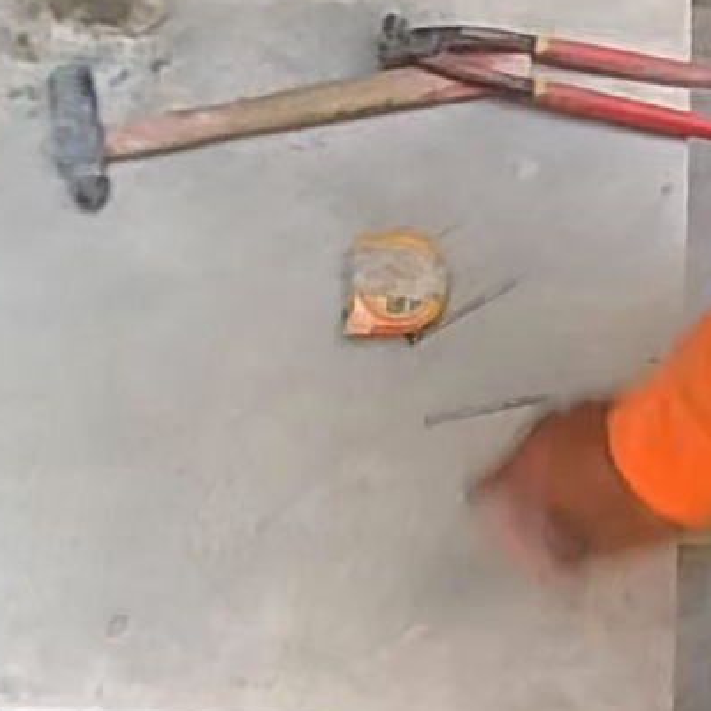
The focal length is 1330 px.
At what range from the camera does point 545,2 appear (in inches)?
33.25

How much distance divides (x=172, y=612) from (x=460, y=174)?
1.055 ft

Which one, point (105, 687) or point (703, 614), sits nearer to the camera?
point (105, 687)

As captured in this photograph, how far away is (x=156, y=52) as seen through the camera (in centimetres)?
86.8

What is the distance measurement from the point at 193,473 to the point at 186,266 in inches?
5.08

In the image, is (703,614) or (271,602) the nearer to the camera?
(271,602)

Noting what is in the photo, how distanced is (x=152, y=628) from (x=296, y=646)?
0.285 feet

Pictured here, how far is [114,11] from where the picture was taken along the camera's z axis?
34.31 inches

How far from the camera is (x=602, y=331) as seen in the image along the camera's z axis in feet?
2.684

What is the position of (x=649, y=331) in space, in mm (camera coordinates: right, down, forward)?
(182, -15, 815)

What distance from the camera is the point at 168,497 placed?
830 mm

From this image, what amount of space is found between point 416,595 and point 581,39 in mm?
367

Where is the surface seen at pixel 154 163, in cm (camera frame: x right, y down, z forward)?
(-12.6, -12.1, 84.6)

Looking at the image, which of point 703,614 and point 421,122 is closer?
point 421,122

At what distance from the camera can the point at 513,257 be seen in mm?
821

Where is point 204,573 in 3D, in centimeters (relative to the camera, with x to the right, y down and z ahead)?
(-9.0, 13.1, 82.2)

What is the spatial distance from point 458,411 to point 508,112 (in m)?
0.192

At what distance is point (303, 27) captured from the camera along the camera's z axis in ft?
2.820

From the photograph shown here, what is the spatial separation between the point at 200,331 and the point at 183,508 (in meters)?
0.109

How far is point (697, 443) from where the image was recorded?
1.774 ft

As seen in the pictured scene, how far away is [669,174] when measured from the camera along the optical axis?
0.821m
